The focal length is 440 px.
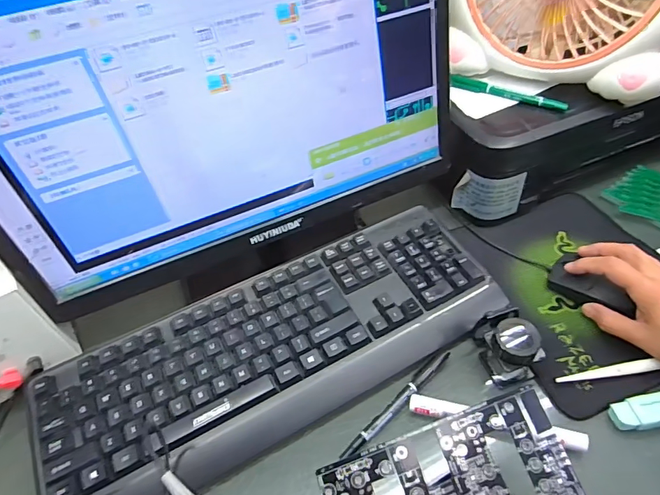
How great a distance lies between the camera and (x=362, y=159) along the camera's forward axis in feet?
1.503

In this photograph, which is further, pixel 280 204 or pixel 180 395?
pixel 280 204

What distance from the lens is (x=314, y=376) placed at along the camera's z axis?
0.397 meters

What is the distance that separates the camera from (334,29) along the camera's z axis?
386 millimetres

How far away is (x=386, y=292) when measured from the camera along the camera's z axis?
0.447 metres

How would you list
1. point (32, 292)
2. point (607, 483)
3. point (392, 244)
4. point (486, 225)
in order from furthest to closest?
point (486, 225) → point (392, 244) → point (32, 292) → point (607, 483)

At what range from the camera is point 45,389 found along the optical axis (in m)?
0.401

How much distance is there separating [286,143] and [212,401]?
0.793 feet

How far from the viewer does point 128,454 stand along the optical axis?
1.185ft

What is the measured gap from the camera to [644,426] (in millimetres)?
343

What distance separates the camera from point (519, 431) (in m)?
0.301

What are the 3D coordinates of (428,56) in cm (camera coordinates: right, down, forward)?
(9.8, -18.9, 43.2)

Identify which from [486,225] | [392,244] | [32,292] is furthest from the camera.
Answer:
[486,225]

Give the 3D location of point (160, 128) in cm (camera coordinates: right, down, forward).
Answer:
(-13.9, -9.8, 37.3)

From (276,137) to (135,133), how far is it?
0.119 metres

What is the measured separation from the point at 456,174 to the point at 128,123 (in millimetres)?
344

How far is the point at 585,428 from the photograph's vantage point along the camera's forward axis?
0.357 meters

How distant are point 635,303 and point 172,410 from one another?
420 mm

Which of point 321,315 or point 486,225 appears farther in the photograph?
point 486,225

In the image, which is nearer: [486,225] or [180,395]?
[180,395]

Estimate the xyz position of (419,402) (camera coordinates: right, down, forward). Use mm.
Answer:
(78, 135, 380)

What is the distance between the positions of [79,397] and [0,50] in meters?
0.277

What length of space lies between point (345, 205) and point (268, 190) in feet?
0.285
